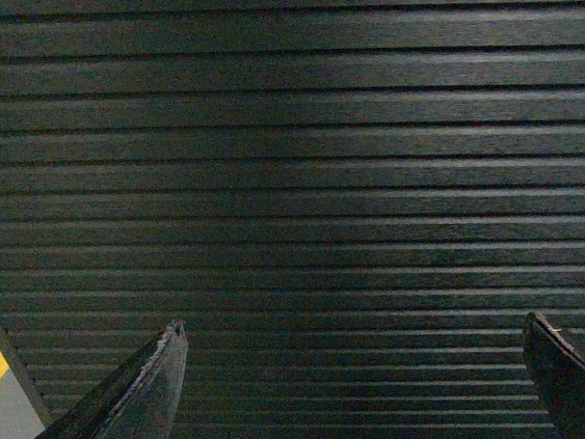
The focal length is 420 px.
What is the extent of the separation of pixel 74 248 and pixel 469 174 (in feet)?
1.012

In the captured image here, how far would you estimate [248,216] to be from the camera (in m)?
0.313

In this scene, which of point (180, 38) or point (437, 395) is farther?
point (437, 395)

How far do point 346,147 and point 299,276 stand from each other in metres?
0.114

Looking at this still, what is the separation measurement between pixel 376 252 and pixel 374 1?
0.174 m

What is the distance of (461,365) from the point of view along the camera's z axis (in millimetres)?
380

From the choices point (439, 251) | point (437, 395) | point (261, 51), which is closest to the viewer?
point (261, 51)

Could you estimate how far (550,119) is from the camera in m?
0.267

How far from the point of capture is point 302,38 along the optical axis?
251 mm

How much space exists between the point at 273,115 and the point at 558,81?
182 mm

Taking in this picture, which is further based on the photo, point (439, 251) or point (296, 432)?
point (296, 432)

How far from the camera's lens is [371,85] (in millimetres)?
262

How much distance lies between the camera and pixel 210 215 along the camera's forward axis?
31.5cm

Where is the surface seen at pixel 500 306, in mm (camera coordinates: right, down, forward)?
(177, 75, 343)

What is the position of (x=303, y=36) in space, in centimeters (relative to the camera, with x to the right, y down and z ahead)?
(0.7, -10.9, 25.1)

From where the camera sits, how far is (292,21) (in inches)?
9.74

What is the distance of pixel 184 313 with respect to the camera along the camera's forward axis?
0.366 m

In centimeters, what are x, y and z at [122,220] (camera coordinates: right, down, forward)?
(-12.9, 0.1, 32.4)

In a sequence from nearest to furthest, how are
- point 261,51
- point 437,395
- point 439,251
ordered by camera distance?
point 261,51 < point 439,251 < point 437,395

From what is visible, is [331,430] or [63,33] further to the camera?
[331,430]

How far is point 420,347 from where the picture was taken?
0.370 m

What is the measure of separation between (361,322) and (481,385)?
0.483 ft

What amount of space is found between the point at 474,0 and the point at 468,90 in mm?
51
